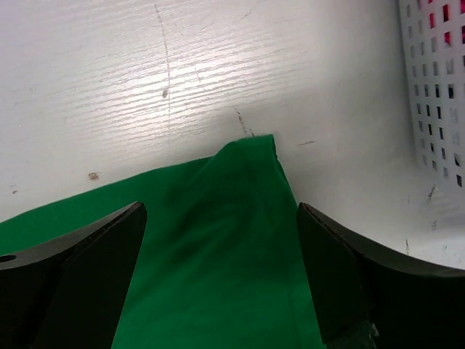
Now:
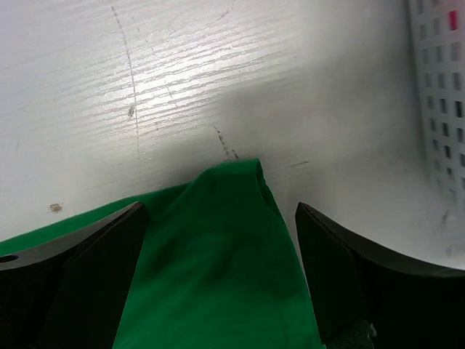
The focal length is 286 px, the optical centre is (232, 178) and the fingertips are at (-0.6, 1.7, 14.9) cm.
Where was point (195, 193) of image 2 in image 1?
[216, 165]
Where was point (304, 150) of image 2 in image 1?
[311, 132]
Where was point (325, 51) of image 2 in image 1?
[331, 48]
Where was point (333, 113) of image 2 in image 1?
[336, 100]
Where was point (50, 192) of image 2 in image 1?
[90, 162]
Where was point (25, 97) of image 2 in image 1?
[75, 78]
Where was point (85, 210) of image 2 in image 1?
[117, 179]
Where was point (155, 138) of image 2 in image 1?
[184, 117]
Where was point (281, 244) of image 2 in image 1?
[289, 215]
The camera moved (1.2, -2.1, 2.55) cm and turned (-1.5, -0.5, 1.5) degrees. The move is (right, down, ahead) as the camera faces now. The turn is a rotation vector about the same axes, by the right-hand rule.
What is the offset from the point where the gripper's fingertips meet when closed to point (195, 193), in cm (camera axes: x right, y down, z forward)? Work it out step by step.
In image 1: (216, 165)
Lens distortion: small
Without the rotation = (216, 165) rotated by (1.5, 0.5, -1.5) degrees = (218, 158)
Shift in y = 158 - 193 = -35 px
Pixels from centre = 158 - 178 = -20 px
Depth = (focal length * move down - pixels from centre * move ahead) / shift = (286 * (-2.1) - (-20) * 2.55) / (-35) = (-600.6 - (-51)) / (-35) = -549.6 / (-35) = 15.7 cm
Right of the camera = (x - centre x) * depth / focal length = (195 - 232) * 15.7 / 286 = -2.0 cm
Down from the camera = (y - centre y) * depth / focal length = (193 - 178) * 15.7 / 286 = 0.8 cm
From the fingertips = (right, down, depth) - fingertips = (-2.0, 0.8, 15.7) - (-0.6, 1.7, 14.9) = (-1.4, -0.9, 0.8) cm
Would the fingertips close on that exact spot? maybe
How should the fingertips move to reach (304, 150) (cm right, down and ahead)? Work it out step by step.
In image 1: (311, 132)
Lens distortion: small
Without the rotation = (311, 132) rotated by (1.5, 0.5, -1.5) degrees = (313, 122)
Shift in y = 122 - 150 = -28 px
Pixels from centre = 122 - 178 = -56 px
Depth = (focal length * move down - pixels from centre * move ahead) / shift = (286 * (-2.1) - (-56) * 2.55) / (-28) = (-600.6 - (-142.8)) / (-28) = -457.8 / (-28) = 16.4 cm
Right of the camera = (x - centre x) * depth / focal length = (304 - 232) * 16.4 / 286 = 4.1 cm
Down from the camera = (y - centre y) * depth / focal length = (150 - 178) * 16.4 / 286 = -1.6 cm
From the fingertips = (right, down, depth) - fingertips = (4.1, -1.6, 16.4) - (-0.6, 1.7, 14.9) = (4.7, -3.3, 1.5) cm
Would the fingertips close on that exact spot? no
